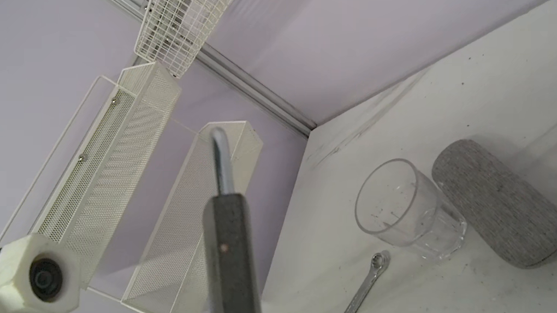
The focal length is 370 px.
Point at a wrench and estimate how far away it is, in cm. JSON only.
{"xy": [380, 260], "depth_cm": 47.2}
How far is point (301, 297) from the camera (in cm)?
58.7
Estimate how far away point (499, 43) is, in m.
0.471
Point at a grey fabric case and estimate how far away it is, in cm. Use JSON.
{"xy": [526, 228], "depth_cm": 30.7}
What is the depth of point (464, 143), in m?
0.406
